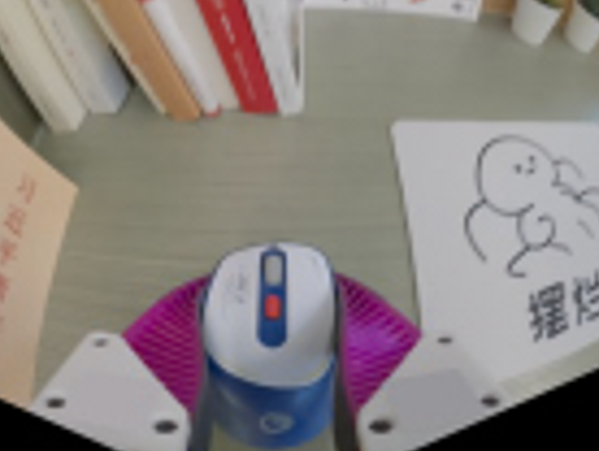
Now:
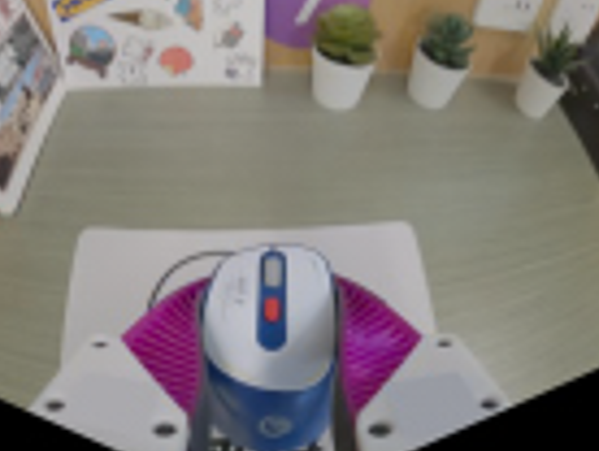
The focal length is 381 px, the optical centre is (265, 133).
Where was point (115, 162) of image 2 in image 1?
[392, 68]
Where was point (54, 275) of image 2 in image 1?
[375, 166]
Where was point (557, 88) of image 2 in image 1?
out of view
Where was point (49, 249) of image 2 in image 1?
[360, 143]
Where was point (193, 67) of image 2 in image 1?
out of view
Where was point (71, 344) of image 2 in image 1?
[416, 231]
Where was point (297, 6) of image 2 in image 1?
out of view
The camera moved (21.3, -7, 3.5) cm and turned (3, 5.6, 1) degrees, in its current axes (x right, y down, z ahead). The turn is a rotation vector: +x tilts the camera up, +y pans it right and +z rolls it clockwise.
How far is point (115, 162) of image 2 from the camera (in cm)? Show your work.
Match in image 1: (392, 68)
Lens distortion: too large to triangulate
Depth ≈ 31.2 cm
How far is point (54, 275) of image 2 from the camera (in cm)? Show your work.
Match in image 1: (375, 166)
Lens distortion: too large to triangulate
Depth ≈ 23.9 cm
